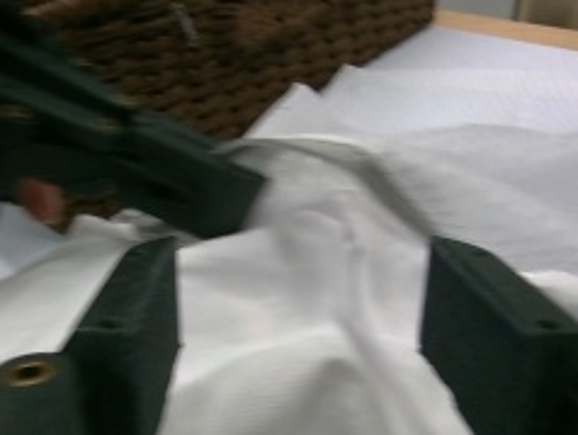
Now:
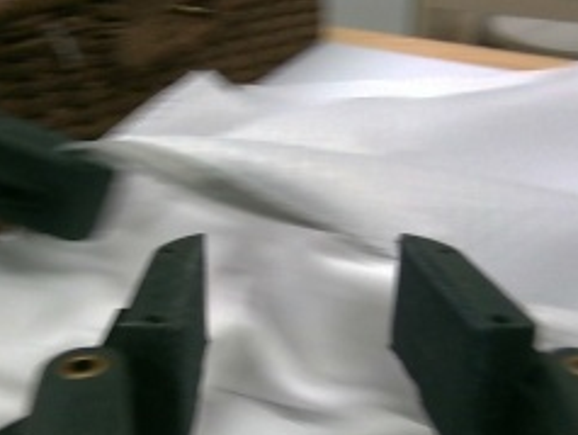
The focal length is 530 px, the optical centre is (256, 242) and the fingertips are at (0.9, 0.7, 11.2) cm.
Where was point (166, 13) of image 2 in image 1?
out of view
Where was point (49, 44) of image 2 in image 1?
[174, 24]
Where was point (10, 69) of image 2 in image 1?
[137, 47]
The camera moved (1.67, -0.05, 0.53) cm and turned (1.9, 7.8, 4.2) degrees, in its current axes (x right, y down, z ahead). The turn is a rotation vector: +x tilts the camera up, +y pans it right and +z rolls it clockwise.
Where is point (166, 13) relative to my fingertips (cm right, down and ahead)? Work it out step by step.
Match in image 1: out of view, so can't triangulate
Estimated depth ≈ 32.4 cm
Right of the camera = (x - centre x) · depth / focal length = (166 - 256) · 32.4 / 530 = -5.5 cm
Down from the camera = (y - centre y) · depth / focal length = (13 - 242) · 32.4 / 530 = -14.0 cm
Offset = (right, down, depth) - fingertips = (-5.5, -14.0, 32.4) - (0.9, 0.7, 11.2) = (-6.4, -14.7, 21.2) cm
Would the fingertips close on that exact spot? no
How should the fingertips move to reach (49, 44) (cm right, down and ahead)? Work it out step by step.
Match in image 1: (174, 24)
Lens distortion: small
With the camera's turn undone = (174, 24) rotated by (-1.9, -7.8, -4.2) degrees = (84, 47)
Shift in x = 84 - 49 = 35 px
Pixels from centre = 84 - 256 = -172 px
Depth = (focal length · move right - pixels from centre · move ahead) / shift = (530 · 1.67 - (-172) · 0.53) / 35 = (885.1 - (-91.16)) / 35 = 976.26 / 35 = 27.9 cm
Right of the camera = (x - centre x) · depth / focal length = (49 - 256) · 27.9 / 530 = -10.9 cm
Down from the camera = (y - centre y) · depth / focal length = (44 - 242) · 27.9 / 530 = -10.4 cm
Offset = (right, down, depth) - fingertips = (-10.9, -10.4, 27.9) - (0.9, 0.7, 11.2) = (-11.8, -11.1, 16.7) cm
Would the fingertips close on that exact spot? no
